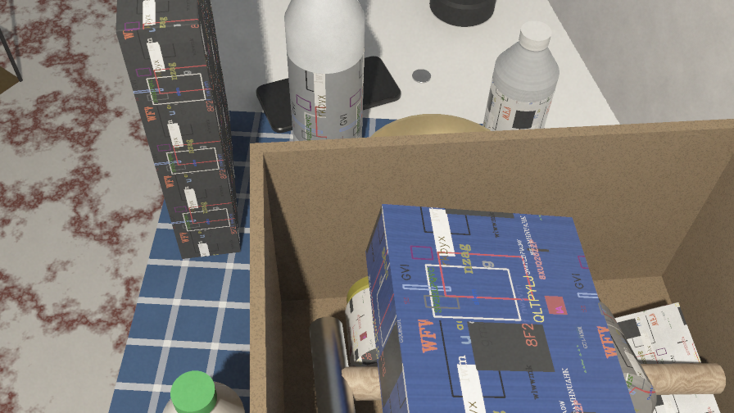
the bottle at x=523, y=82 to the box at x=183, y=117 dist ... 34.4 cm.
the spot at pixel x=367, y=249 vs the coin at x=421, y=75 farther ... The coin at x=421, y=75.
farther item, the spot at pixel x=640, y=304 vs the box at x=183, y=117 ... The spot at pixel x=640, y=304.
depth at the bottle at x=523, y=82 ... 79.4 cm.
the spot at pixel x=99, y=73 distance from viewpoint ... 220.7 cm.
